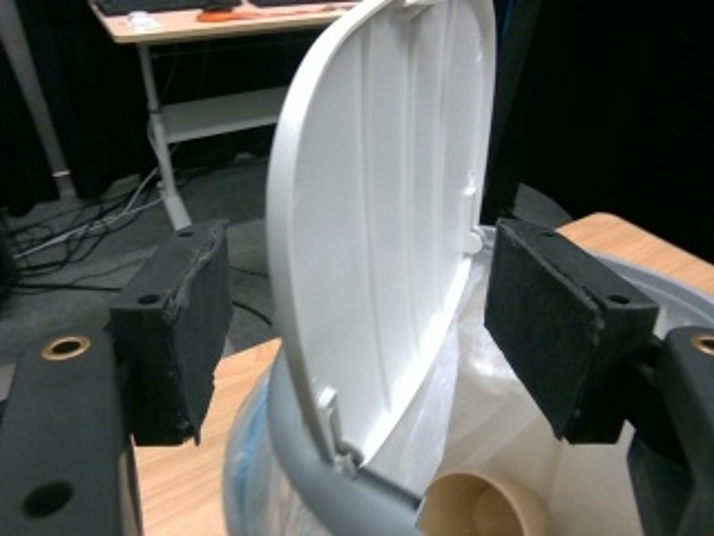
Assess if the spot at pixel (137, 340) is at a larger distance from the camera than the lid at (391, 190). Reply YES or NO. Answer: NO
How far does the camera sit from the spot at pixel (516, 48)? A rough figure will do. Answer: Estimated at 142 centimetres.
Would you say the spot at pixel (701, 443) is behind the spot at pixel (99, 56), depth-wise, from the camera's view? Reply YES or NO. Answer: NO
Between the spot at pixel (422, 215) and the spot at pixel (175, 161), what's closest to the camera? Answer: The spot at pixel (422, 215), it seems.
